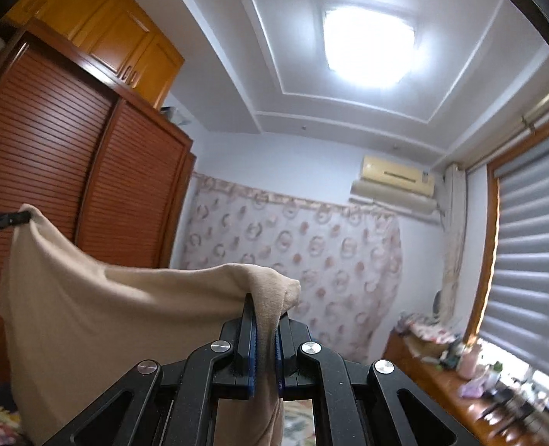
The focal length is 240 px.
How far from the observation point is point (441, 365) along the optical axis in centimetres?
115.9

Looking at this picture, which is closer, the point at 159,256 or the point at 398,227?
the point at 159,256

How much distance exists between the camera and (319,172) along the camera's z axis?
235.8cm

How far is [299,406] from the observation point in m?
1.008

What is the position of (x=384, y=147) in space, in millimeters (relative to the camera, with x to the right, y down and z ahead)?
(1109, -774, 2137)

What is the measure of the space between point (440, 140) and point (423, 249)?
3.534ft

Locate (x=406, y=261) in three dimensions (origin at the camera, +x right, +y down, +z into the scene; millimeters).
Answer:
(1314, 356, 2082)

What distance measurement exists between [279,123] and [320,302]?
183.5cm

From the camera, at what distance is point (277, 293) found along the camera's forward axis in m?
0.102

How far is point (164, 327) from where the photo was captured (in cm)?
12.4

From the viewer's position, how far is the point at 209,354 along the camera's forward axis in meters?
0.066

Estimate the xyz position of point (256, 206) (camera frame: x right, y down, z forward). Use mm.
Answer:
(-184, -171, 2420)

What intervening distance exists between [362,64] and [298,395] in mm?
1590

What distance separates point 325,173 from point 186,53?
5.566 feet

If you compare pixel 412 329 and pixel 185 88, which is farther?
pixel 185 88

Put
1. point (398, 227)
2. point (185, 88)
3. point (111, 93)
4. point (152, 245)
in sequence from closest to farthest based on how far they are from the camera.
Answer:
1. point (111, 93)
2. point (152, 245)
3. point (185, 88)
4. point (398, 227)

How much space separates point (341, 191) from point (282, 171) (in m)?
0.630

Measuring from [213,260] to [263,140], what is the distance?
1.400 m

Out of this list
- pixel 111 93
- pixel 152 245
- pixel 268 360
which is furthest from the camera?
pixel 152 245

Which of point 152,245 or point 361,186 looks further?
point 361,186

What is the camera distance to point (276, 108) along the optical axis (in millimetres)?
2085

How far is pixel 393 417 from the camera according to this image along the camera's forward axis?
0.039 metres

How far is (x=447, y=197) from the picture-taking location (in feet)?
6.122
